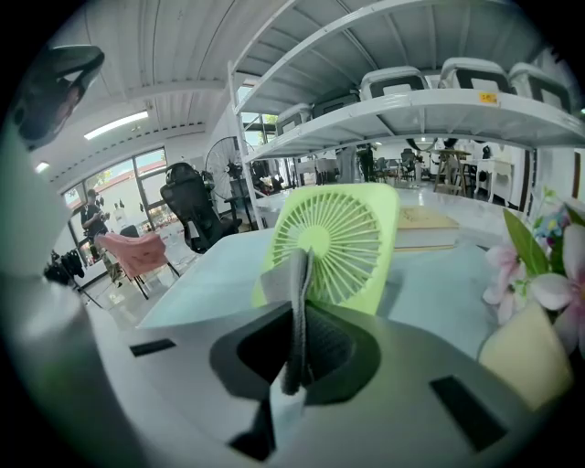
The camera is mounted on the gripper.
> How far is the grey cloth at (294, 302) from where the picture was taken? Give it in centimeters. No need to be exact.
The depth is 10 cm.
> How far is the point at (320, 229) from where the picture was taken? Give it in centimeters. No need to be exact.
The depth is 13 cm.
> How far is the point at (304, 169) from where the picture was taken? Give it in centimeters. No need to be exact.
The depth is 230 cm.
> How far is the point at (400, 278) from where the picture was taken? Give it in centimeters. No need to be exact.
The depth is 16 cm.
